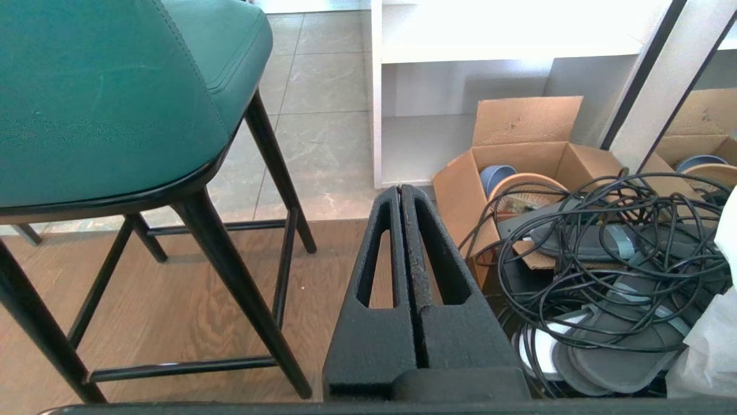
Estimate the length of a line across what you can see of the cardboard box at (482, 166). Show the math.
Physical span: about 35.5 cm
Edges: (433, 188), (571, 127)
Span in the image = sqrt((571 - 433)^2 + (188 - 127)^2) = 151 px
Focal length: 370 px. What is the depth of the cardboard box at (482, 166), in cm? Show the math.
Depth = focal length * physical span / span in the image = 370 * 35.5 / 151 = 87.0 cm
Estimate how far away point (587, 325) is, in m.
0.491
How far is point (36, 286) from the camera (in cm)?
92.6
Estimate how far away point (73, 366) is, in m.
0.614
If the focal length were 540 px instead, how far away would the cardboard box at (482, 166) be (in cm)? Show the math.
Depth = focal length * physical span / span in the image = 540 * 35.5 / 151 = 127.0 cm
